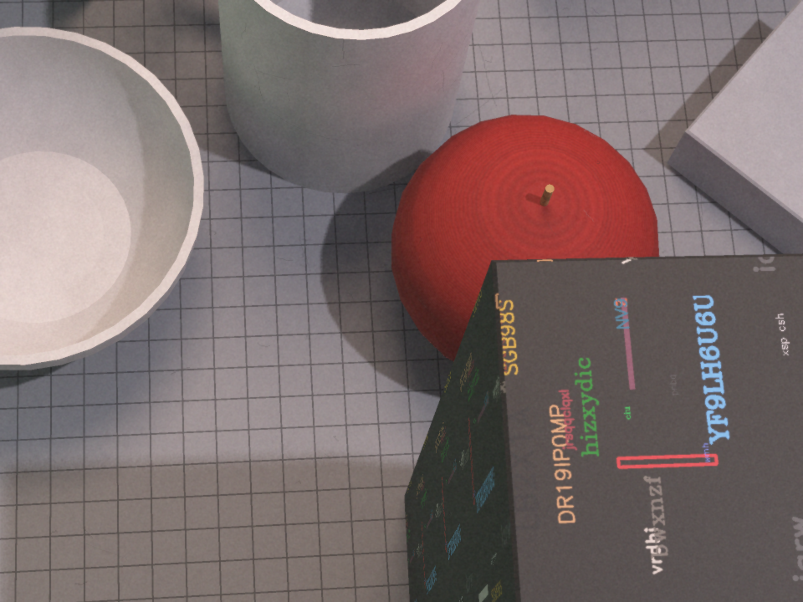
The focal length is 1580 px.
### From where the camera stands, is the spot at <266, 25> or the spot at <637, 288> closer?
The spot at <637, 288>

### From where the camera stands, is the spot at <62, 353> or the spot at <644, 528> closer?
The spot at <644, 528>

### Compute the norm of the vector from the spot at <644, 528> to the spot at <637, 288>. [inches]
1.8 inches

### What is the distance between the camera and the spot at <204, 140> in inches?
21.2 inches

